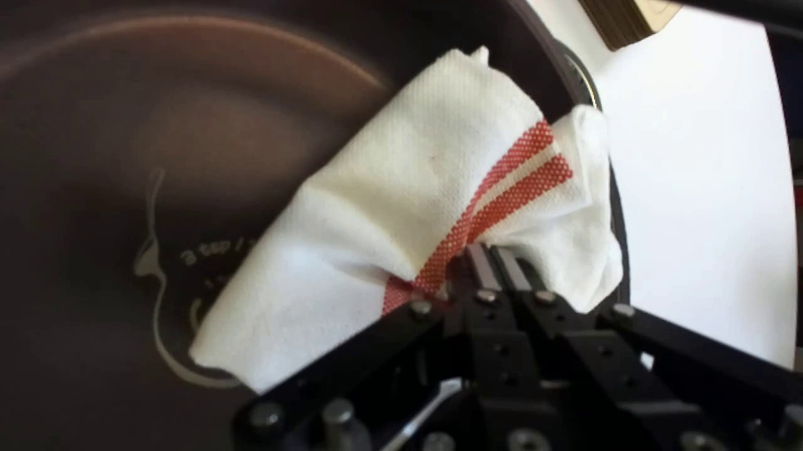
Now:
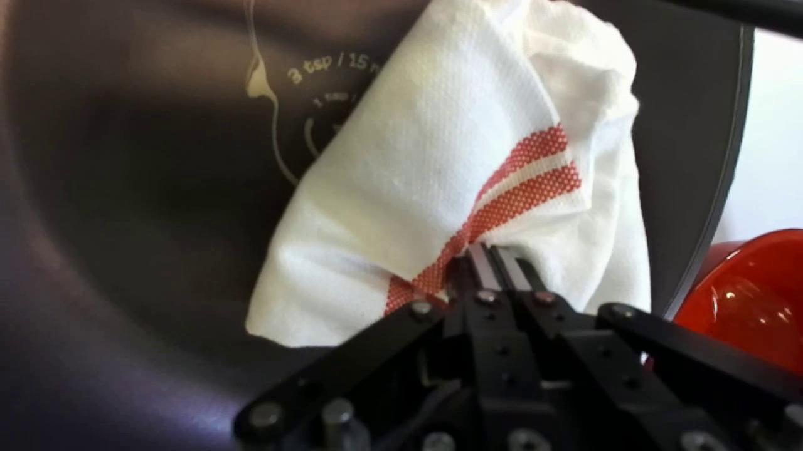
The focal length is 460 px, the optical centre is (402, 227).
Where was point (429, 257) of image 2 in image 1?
moved
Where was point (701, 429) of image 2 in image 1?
on the gripper
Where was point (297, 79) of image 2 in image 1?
[191, 260]
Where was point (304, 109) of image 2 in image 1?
[195, 289]
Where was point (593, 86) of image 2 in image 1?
hidden
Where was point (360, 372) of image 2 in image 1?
on the gripper
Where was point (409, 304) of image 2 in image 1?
on the gripper
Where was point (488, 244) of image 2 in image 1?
moved
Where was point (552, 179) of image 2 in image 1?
moved
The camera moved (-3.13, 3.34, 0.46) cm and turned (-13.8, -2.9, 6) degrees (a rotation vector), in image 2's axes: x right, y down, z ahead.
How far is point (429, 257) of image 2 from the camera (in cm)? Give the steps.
Same point in image 1: it moved, so can't triangulate
Depth by eye: about 15.9 cm
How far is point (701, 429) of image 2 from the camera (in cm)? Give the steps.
Same point in image 1: it moves with the camera, so can't triangulate
Depth by eye: about 7.5 cm
